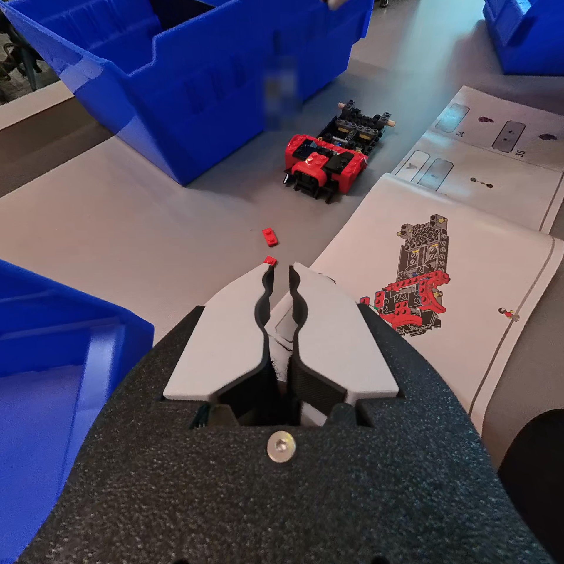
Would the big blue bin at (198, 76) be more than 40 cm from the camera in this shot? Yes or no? no
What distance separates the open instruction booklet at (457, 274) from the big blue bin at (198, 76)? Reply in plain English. About 23.1 cm, straight-line.
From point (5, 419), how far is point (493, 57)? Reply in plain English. ~60.1 cm
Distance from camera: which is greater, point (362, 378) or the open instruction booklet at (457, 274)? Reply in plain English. I think the open instruction booklet at (457, 274).
